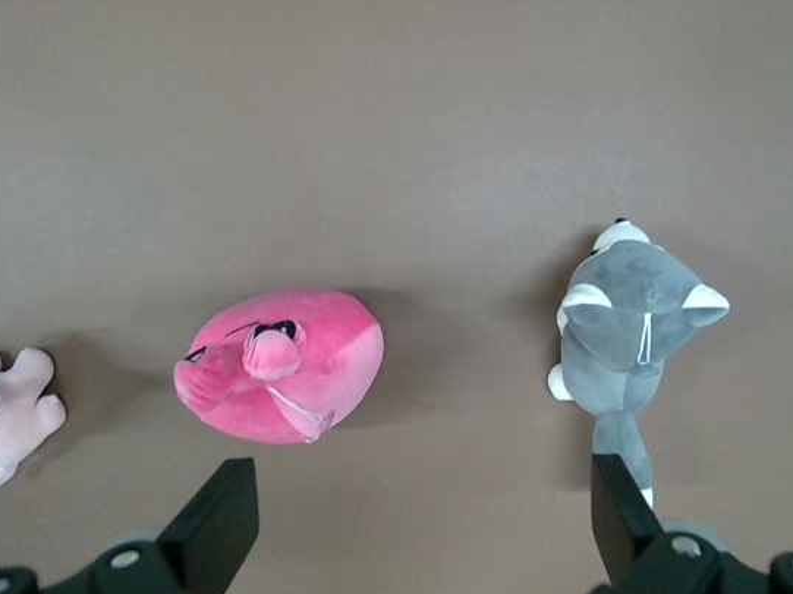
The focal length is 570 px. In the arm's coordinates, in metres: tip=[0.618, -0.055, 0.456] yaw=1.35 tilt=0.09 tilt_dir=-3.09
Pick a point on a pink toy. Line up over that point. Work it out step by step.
Pink toy: pixel (285, 363)
Going straight down, the gripper lands at: (458, 299)
Error right in the picture ≈ -0.131 m
Error up in the picture ≈ -0.029 m
Picture right, in the arm's axes = (cos(yaw), sin(yaw)) = (cos(1.35), sin(1.35)) = (0.219, 0.976)
Picture up, in the arm's axes = (-sin(yaw), cos(yaw)) = (-0.976, 0.219)
Move = error right * picture right + error up * picture up = -0.131 * (0.219, 0.976) + (-0.029) * (-0.976, 0.219) = (0.000, -0.134) m
New position = tip + move = (0.618, -0.055) + (0.000, -0.134) = (0.618, -0.189) m
Distance to move = sqrt(0.000^2 + (-0.134)^2) = 0.134 m
Lined up before moving (within 0.02 m)? 0.134 >= 0.02, so no
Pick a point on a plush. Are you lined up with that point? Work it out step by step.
Plush: pixel (632, 307)
Going straight down, the gripper lands at: (458, 299)
Error right in the picture ≈ 0.147 m
Error up in the picture ≈ 0.007 m
Picture right, in the arm's axes = (cos(yaw), sin(yaw)) = (cos(1.35), sin(1.35)) = (0.219, 0.976)
Picture up, in the arm's axes = (-sin(yaw), cos(yaw)) = (-0.976, 0.219)
Move = error right * picture right + error up * picture up = 0.147 * (0.219, 0.976) + 0.007 * (-0.976, 0.219) = (0.025, 0.145) m
New position = tip + move = (0.618, -0.055) + (0.025, 0.145) = (0.643, 0.090) m
Distance to move = sqrt(0.025^2 + 0.145^2) = 0.147 m
Lined up (within 0.02 m)? 0.147 >= 0.02, so no
